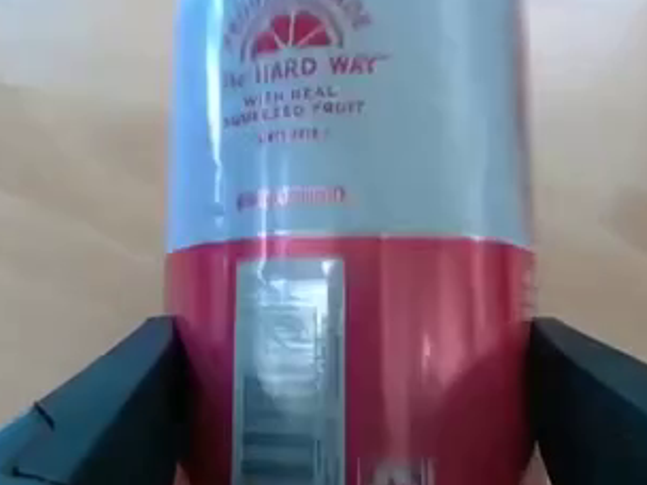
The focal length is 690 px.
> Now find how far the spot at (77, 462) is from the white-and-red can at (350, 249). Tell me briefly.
Just about 3.9 cm.
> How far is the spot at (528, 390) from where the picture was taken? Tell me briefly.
Looks like 9.7 cm.
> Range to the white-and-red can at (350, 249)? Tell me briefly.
I'd say 8.5 cm.
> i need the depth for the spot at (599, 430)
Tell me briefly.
Approximately 8.1 cm.
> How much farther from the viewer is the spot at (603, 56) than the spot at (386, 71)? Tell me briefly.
11.2 cm behind.
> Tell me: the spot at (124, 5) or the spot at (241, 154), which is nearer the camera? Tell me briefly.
It looks like the spot at (241, 154) is nearer.
